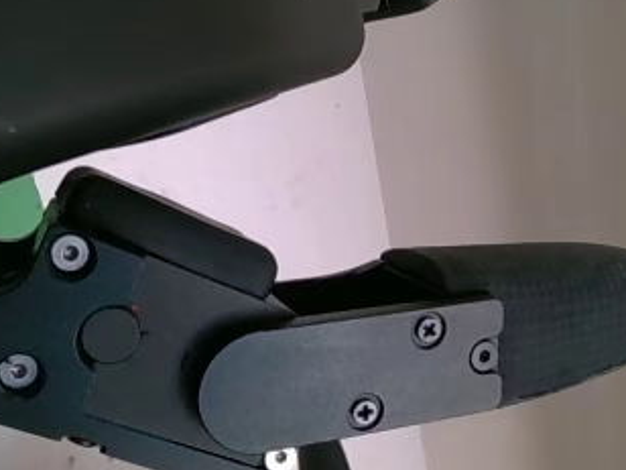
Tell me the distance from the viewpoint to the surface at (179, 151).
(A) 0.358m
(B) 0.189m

A

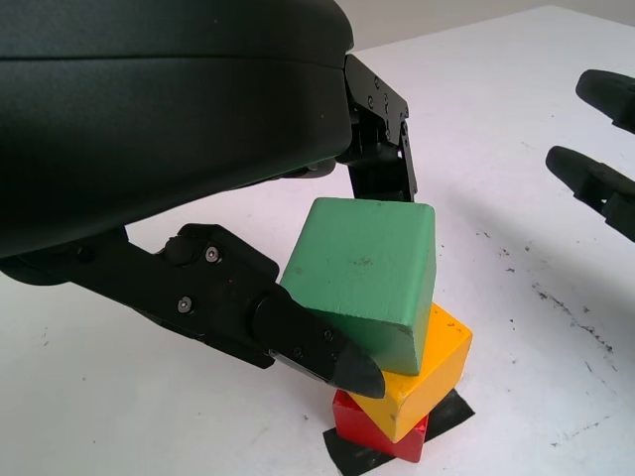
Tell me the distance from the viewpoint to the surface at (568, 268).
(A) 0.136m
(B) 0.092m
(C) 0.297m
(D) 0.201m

C

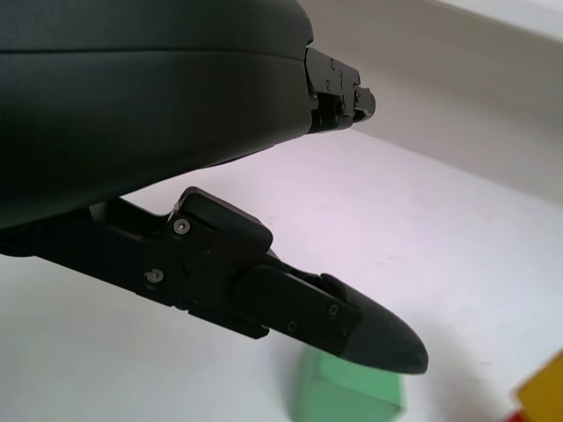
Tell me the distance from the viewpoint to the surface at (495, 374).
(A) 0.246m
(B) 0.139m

A

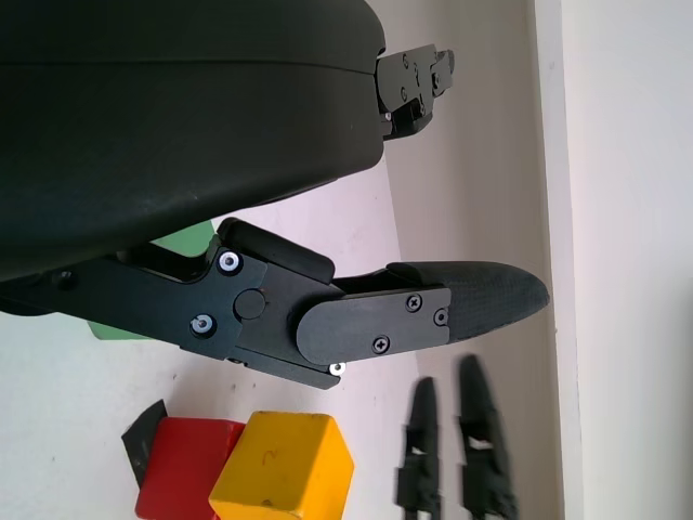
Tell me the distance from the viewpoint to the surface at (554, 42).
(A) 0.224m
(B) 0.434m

B

